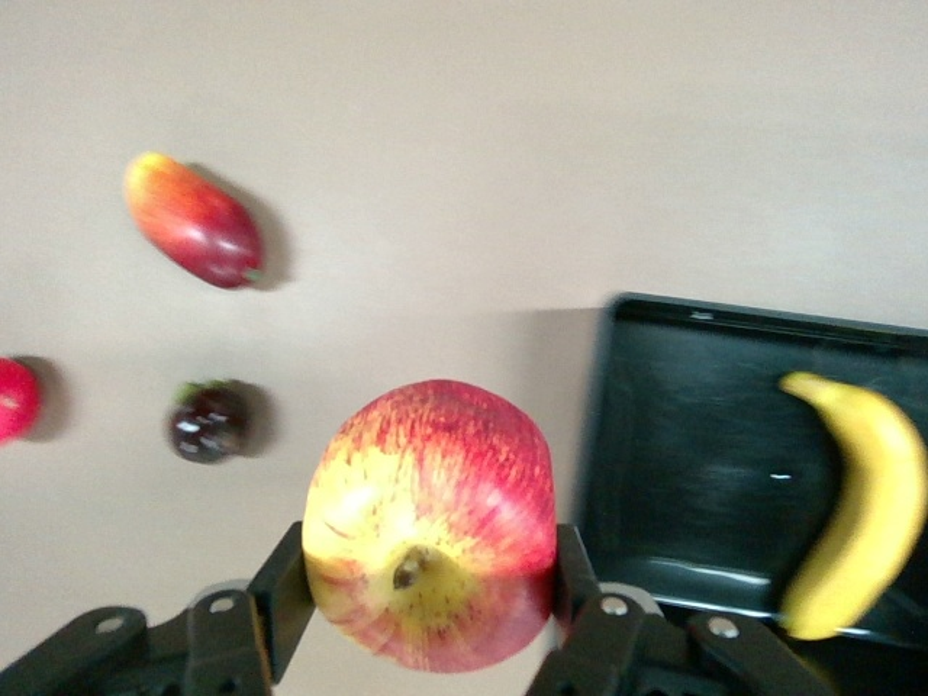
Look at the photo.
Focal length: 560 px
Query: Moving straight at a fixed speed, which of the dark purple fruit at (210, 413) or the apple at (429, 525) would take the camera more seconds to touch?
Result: The dark purple fruit
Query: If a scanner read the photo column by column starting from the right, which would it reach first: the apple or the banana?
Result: The banana
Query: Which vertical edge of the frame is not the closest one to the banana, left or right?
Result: Left
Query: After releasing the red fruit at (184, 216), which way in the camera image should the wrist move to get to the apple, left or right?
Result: Right
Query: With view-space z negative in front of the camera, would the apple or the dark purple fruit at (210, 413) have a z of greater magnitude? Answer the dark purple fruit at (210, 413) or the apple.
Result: The dark purple fruit
